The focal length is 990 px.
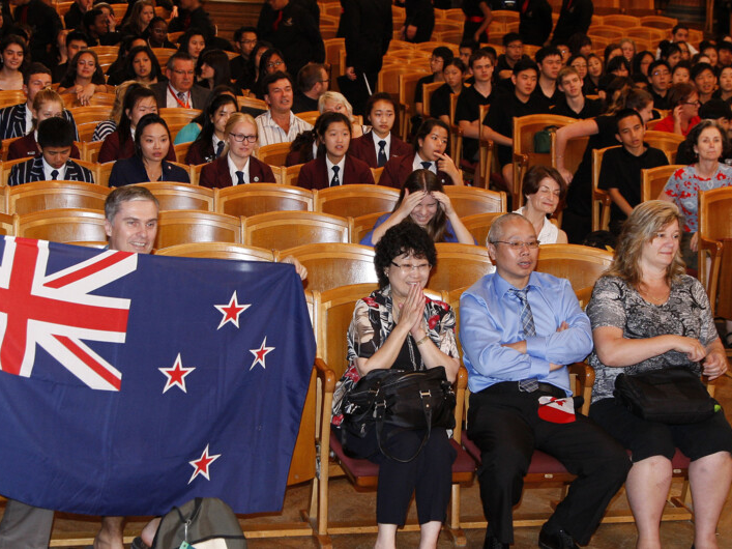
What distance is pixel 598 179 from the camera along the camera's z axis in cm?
700

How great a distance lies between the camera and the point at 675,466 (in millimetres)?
3862

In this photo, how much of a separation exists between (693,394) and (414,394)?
3.68ft

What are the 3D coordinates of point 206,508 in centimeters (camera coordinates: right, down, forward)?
(-48, 70, 293)

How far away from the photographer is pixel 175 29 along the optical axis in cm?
1175

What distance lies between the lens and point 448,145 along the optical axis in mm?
8884

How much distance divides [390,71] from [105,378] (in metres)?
7.63

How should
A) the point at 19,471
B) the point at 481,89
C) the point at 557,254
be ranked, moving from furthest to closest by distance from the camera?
the point at 481,89 → the point at 557,254 → the point at 19,471

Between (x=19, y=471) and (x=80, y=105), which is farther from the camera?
(x=80, y=105)

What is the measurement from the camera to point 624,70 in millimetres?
10321

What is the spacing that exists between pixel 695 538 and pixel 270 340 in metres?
1.81

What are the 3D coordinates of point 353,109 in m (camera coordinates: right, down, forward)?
(-0.13, -1.72, 10.29)

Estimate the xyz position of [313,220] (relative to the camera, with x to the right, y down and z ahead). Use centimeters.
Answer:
(-28, -29, 521)

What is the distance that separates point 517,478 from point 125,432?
140cm

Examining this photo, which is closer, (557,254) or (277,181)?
(557,254)

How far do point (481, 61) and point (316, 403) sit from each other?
5655 millimetres

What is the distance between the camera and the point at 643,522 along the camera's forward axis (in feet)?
12.3

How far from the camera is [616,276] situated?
4.15m

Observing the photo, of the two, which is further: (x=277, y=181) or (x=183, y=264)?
(x=277, y=181)

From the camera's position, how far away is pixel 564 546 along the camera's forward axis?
148 inches

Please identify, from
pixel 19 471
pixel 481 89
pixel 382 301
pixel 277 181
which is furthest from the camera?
pixel 481 89

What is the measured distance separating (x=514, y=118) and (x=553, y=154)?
0.45 metres

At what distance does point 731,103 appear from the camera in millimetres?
8077
